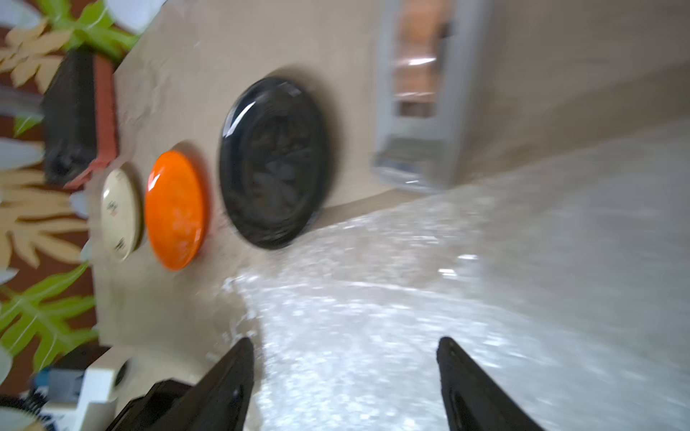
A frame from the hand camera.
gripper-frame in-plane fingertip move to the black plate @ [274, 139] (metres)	left by 0.071, up by 0.042
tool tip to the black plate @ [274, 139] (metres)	0.202
